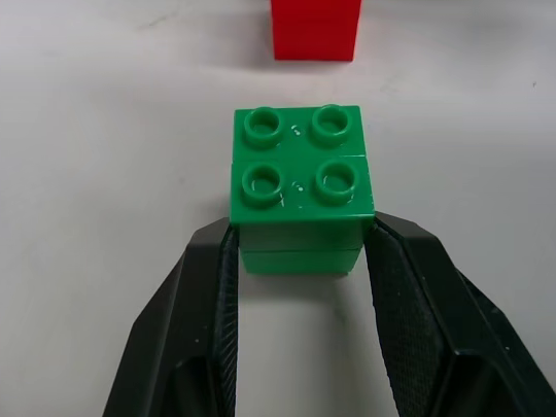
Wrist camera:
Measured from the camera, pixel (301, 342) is 10.3 centimeters away.
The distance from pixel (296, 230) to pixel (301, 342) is 3.0 centimeters.
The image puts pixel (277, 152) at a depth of 9.8 centimeters.
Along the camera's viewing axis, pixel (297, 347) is 10.3 centimeters out.
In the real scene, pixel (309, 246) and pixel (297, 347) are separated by 2.6 centimeters, point to point.
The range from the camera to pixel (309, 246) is 10.5 centimeters.
